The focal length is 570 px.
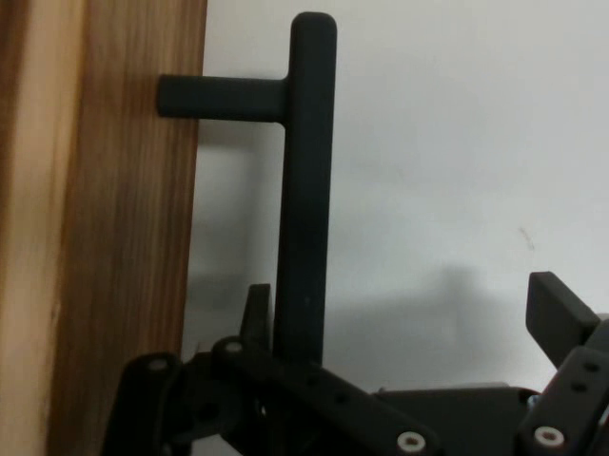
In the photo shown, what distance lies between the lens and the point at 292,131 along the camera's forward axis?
0.533 ft

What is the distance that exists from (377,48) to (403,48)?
10mm

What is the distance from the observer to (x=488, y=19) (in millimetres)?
224

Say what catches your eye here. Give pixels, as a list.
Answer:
- black T-shaped drawer handle (304, 210)

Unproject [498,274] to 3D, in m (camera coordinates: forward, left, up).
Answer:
(0.210, -0.070, -0.017)

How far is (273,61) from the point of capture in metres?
0.222

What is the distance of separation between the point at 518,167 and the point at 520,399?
12.0cm

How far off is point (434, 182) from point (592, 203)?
5.7cm

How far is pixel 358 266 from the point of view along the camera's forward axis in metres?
0.213

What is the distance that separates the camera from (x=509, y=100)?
219 millimetres

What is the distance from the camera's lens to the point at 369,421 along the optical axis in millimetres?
101

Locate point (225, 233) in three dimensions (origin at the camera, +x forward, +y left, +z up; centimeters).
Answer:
(21.6, 3.0, -0.2)

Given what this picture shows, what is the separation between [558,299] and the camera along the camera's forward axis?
0.522 feet

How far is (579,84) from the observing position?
0.219 metres

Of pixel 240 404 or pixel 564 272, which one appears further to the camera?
pixel 564 272

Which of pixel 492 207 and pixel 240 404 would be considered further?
pixel 492 207

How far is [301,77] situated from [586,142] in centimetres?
11.7
